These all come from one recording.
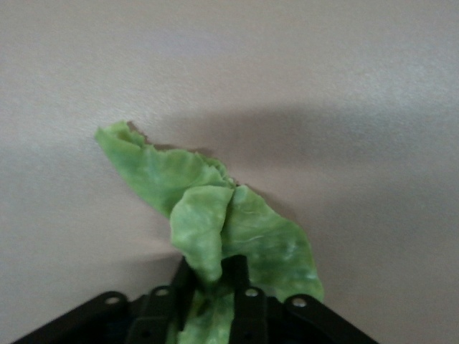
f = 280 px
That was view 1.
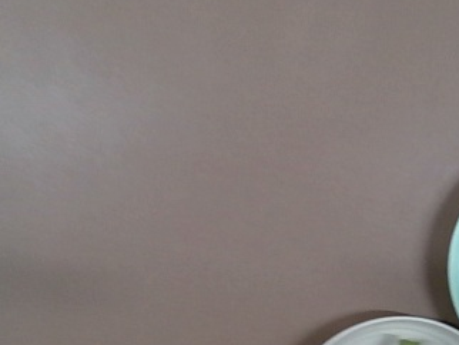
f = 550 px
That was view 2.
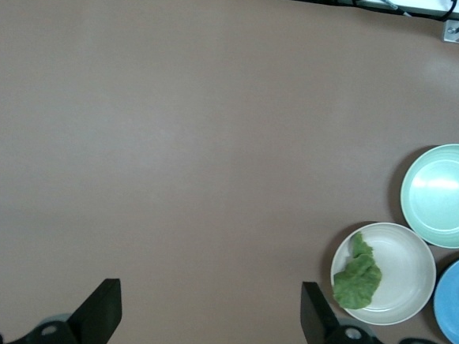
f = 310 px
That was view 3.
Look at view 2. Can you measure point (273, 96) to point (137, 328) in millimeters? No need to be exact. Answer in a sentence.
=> From point (273, 96) to point (137, 328) it is 229 millimetres.
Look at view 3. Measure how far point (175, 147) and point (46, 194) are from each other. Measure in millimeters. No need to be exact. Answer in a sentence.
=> Going straight from point (175, 147) to point (46, 194) covers 275 millimetres.
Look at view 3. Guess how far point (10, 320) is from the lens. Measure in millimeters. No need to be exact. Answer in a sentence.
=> The camera is separated from point (10, 320) by 603 millimetres.
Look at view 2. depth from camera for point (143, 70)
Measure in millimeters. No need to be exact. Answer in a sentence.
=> Point (143, 70) is at a depth of 476 millimetres.
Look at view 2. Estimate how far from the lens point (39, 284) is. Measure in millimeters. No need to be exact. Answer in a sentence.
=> Measured from the camera, point (39, 284) is 474 millimetres away.
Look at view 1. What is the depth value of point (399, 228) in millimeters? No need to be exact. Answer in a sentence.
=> The depth of point (399, 228) is 152 millimetres.
